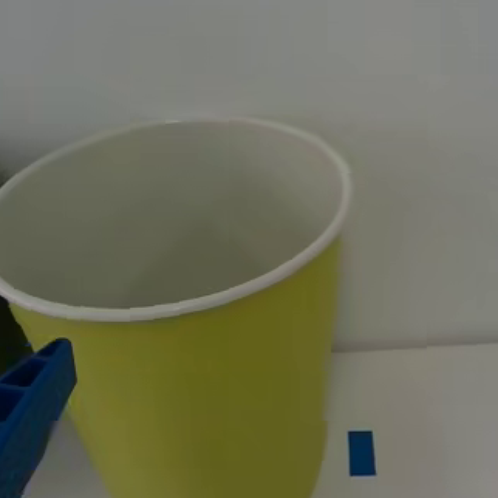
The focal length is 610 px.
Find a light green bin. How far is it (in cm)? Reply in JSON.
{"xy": [189, 344], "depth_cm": 27.4}
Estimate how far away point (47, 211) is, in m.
0.377
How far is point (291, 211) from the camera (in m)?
0.414
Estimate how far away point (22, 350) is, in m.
0.423
